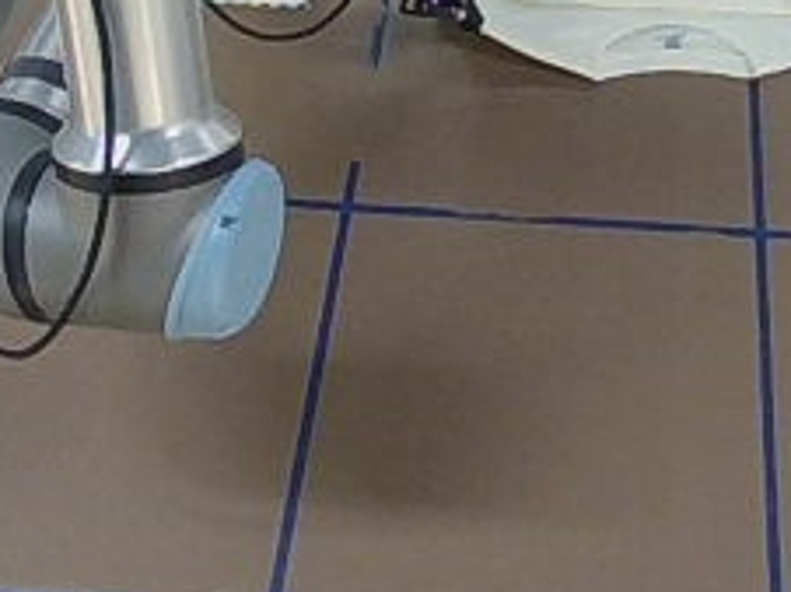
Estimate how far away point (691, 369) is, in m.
1.149
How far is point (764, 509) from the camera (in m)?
1.073
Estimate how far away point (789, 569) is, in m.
1.041
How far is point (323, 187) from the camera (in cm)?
126.6
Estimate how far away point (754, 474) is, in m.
1.091
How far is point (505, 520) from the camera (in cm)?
106.5
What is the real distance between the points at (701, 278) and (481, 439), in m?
0.263
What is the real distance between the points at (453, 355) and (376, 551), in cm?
19.4
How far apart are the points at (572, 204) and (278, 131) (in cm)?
30.8
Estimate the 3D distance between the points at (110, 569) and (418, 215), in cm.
42.4
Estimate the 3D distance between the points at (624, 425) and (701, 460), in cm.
7.2
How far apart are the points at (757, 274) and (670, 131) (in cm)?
18.7
